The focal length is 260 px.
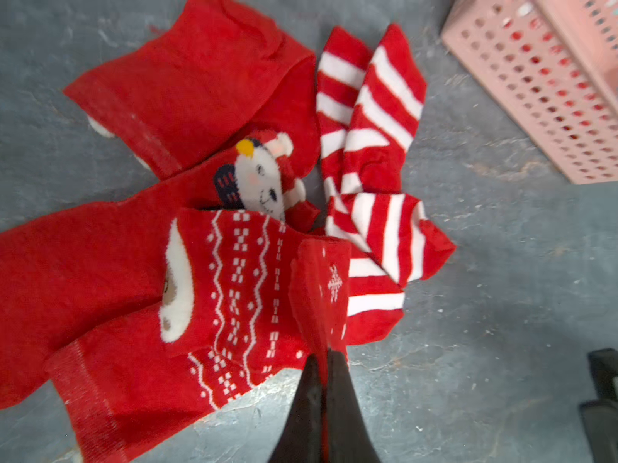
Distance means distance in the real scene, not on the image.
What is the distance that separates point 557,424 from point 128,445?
0.448 metres

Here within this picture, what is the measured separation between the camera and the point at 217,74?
6.85 inches

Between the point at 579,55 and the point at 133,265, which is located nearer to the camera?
the point at 133,265

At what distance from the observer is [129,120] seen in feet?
0.513

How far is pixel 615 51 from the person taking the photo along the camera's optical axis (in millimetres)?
330

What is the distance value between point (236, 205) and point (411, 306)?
0.180 metres

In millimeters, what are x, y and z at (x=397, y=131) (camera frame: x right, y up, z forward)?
(77, 81, 219)

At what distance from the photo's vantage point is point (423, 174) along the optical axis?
9.75 inches

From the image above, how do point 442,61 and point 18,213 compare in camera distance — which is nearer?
point 18,213

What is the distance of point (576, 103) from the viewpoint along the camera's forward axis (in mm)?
232

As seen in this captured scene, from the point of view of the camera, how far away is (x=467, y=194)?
26.5 centimetres

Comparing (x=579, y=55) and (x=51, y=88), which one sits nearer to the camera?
(x=51, y=88)

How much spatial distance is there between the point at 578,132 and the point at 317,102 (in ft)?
0.930

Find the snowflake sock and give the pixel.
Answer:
(325, 289)

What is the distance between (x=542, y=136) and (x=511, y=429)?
31.3 cm

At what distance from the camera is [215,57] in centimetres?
17.4

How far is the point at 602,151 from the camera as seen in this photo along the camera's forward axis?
10.24 inches

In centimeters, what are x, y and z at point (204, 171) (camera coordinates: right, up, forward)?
(-6.0, 3.3, 15.3)
